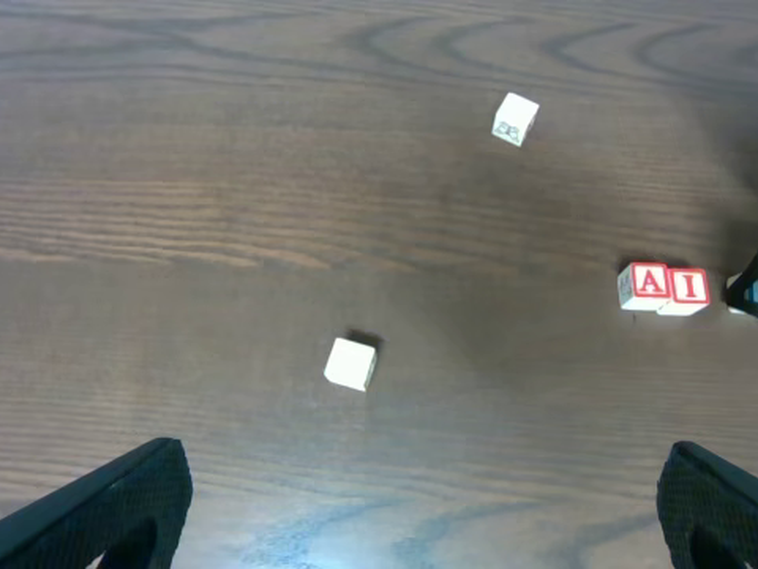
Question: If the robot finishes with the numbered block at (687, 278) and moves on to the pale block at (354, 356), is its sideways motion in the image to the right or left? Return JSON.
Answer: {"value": "left"}

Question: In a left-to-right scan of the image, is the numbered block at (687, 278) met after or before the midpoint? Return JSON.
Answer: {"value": "after"}

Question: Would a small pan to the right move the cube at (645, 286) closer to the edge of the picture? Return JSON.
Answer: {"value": "no"}

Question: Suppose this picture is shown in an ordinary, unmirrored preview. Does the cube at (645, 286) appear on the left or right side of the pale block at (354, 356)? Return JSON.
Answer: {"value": "right"}

